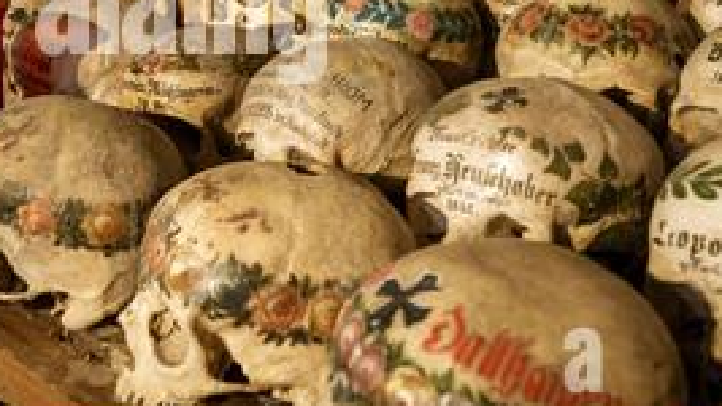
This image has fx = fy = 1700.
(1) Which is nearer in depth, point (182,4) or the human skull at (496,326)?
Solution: The human skull at (496,326).
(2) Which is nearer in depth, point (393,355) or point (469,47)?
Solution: Point (393,355).
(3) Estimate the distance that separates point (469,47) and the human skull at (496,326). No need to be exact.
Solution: 39 cm.
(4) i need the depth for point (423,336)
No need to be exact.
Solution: 85 cm.
